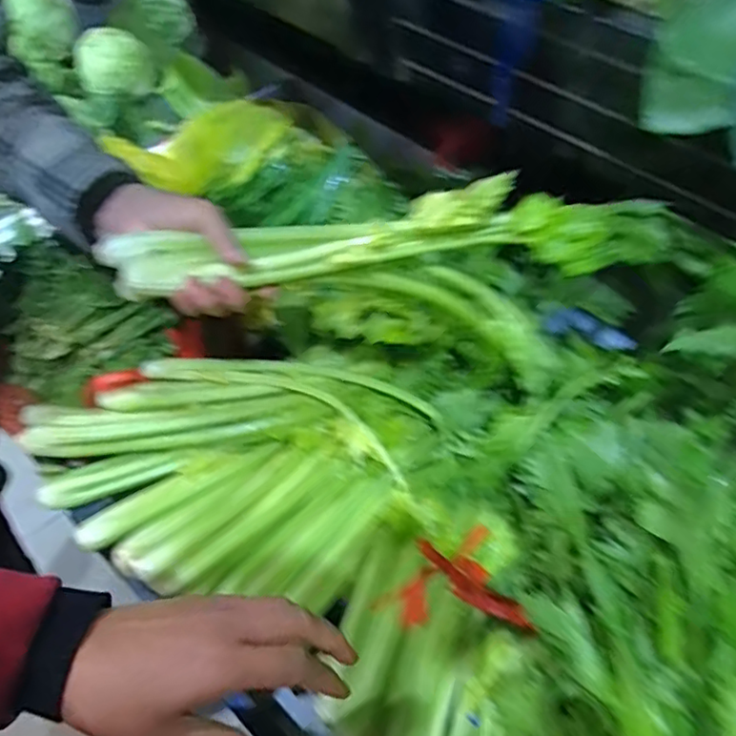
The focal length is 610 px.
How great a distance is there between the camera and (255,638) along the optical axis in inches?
12.34

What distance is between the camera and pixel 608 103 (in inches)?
18.46

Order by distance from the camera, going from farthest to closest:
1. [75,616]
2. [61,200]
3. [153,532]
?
[153,532], [61,200], [75,616]

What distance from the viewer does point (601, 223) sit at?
18.79 inches

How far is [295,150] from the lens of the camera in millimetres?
896

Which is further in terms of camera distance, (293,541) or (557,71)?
(293,541)

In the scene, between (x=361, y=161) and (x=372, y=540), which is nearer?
(x=372, y=540)

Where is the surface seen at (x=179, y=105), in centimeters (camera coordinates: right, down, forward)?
(-38.7, -54.0, 124.8)

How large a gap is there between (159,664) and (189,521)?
0.940 feet

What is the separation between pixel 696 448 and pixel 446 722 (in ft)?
1.12

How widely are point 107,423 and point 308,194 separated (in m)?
0.42

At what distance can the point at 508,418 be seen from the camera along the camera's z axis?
0.56m

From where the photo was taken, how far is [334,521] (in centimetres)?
61.9

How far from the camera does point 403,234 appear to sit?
1.568 feet

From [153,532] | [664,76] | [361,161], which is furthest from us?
[361,161]

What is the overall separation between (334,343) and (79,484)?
0.30 meters

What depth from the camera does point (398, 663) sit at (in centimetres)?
54.0

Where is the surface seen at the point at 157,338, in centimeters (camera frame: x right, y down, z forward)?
(-23.5, -3.2, 67.8)

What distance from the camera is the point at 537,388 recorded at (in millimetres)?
550

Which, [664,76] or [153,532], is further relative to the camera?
[153,532]

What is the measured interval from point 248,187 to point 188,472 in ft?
1.41

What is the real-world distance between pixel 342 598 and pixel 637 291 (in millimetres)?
436

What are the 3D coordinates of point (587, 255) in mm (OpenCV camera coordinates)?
(170, -87, 469)
